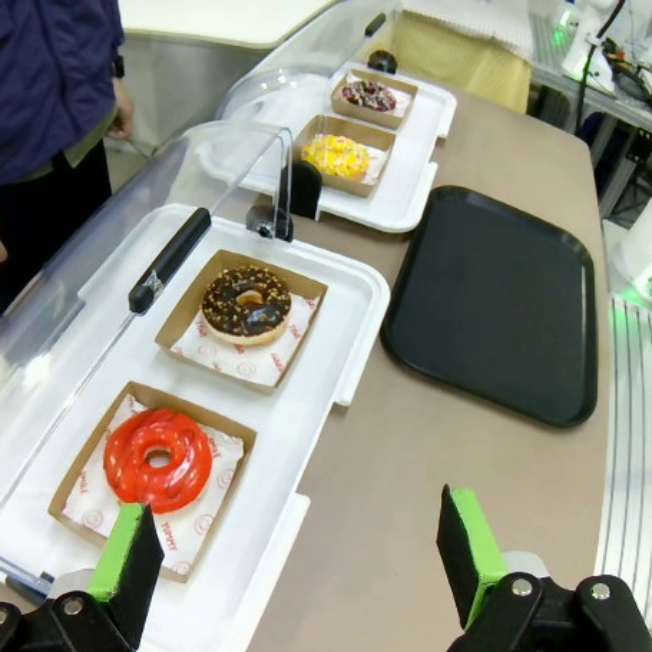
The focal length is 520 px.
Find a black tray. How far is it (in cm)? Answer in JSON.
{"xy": [492, 311], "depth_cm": 57.7}
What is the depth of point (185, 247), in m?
0.331
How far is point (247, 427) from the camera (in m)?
0.460
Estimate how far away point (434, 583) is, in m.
0.406
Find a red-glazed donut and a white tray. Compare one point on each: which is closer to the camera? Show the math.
Red-glazed donut: at (169, 486), depth ≈ 42.0 cm
White tray: at (393, 208), depth ≈ 66.7 cm
Compare the depths: 42.0 < 66.7
Closer to the camera: red-glazed donut
